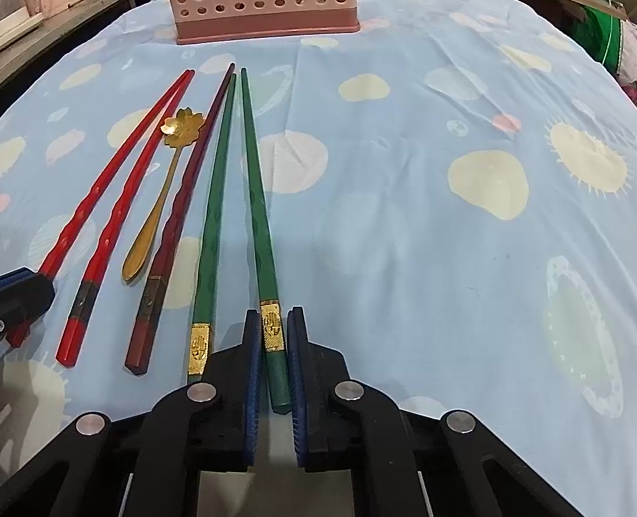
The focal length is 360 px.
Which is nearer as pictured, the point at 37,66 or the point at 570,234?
the point at 570,234

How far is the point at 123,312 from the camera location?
0.429ft

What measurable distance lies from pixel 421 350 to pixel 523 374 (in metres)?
0.041

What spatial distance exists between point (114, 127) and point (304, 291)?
0.191 metres

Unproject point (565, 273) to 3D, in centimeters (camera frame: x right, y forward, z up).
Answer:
(11.0, 13.2, -0.9)

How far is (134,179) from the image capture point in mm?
176

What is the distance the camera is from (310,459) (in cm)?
6.5

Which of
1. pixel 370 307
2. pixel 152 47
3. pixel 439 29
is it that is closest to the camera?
pixel 370 307

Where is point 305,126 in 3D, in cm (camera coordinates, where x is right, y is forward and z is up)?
(-0.6, 19.5, 7.5)

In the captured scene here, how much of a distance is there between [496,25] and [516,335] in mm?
360

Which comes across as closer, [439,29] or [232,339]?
[232,339]

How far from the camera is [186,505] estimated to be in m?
0.047

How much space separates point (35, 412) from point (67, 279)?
6.6 cm

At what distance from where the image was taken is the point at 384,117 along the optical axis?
0.197 meters

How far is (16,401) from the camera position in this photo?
10.3 centimetres

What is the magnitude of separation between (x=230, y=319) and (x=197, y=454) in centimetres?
7.0

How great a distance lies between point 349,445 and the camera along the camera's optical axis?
67mm

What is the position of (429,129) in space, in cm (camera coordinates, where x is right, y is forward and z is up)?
(6.4, 18.8, 7.1)

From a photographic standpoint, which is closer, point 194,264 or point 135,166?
point 194,264

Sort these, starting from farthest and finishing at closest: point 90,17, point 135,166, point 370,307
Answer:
point 90,17, point 135,166, point 370,307

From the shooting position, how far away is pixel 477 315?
0.125m

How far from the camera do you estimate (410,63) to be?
0.236m

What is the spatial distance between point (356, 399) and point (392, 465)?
0.021 metres
